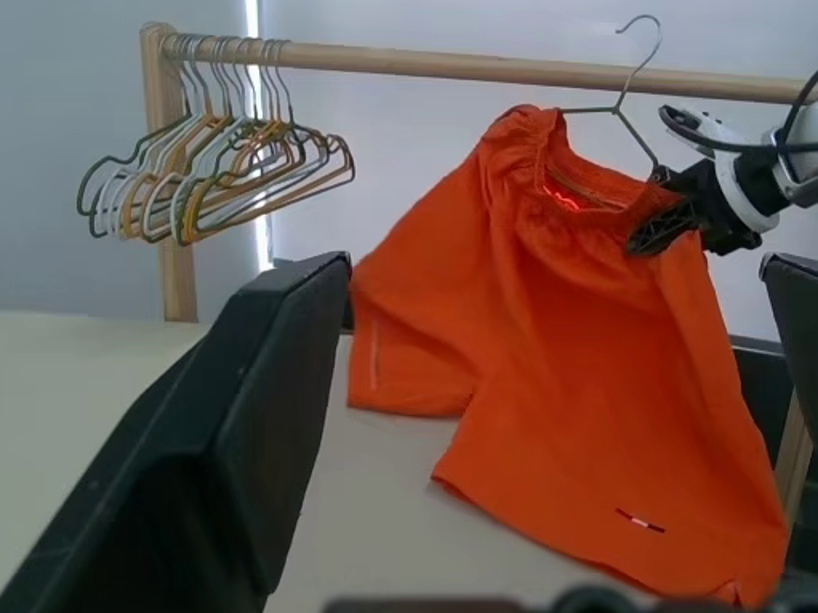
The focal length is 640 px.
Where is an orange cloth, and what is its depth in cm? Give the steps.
Position in the image: (610, 440)
Edges: (410, 211), (785, 541)
Apparent span = sqrt((785 - 410)^2 + (541 - 211)^2) = 500 px
Physical span ≈ 40.7 cm
Depth = focal length * physical span / apparent span = 640 * 40.7 / 500 = 52.1 cm
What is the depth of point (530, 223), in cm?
57.5
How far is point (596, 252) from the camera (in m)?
0.556
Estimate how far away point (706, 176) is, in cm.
46.2
